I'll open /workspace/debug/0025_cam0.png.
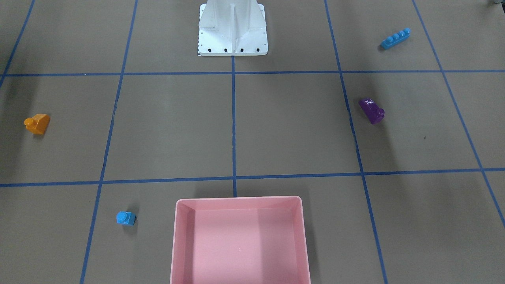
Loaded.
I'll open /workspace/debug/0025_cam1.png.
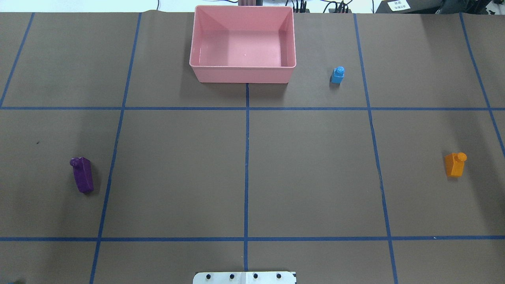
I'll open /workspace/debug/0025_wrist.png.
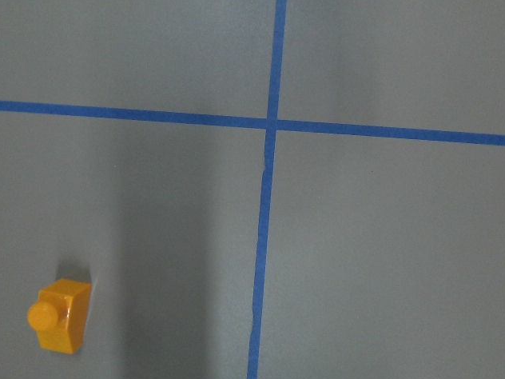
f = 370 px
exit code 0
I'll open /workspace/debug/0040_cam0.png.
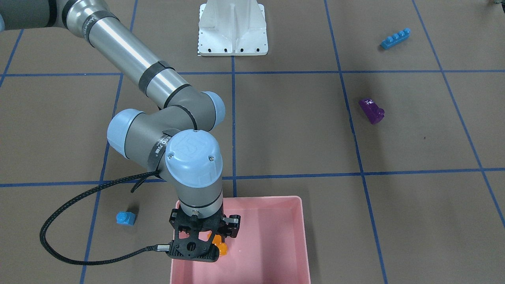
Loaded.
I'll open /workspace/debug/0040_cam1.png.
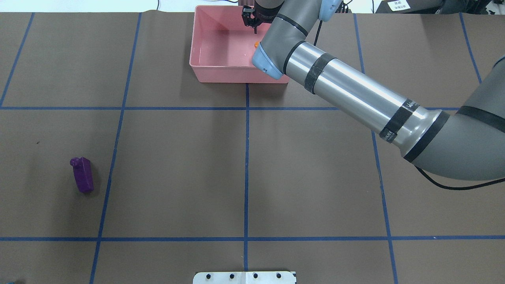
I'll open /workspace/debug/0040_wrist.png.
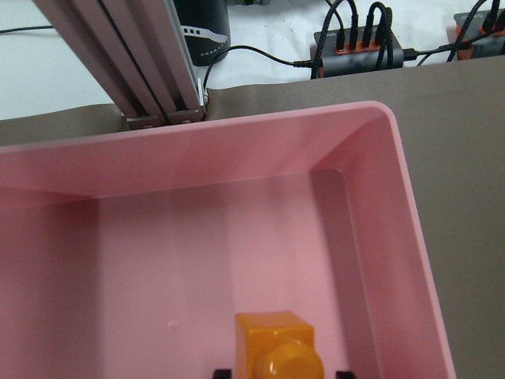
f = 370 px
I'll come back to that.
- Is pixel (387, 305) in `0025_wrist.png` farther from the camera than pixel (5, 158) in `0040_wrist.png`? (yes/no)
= Yes
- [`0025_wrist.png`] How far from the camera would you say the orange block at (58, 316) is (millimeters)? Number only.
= 327
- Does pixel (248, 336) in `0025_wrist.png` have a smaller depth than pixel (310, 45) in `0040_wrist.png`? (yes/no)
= Yes
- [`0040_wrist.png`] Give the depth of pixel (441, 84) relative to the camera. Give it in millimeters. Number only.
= 334
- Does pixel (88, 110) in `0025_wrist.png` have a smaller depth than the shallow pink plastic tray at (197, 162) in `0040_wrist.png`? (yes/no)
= No
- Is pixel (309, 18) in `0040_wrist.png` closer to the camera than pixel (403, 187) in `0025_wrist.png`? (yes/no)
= No
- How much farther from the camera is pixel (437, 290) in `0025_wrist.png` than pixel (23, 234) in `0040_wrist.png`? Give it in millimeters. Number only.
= 48
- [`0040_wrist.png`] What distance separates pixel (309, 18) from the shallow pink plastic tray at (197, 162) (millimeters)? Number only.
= 318
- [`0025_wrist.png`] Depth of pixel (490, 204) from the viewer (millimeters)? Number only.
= 350
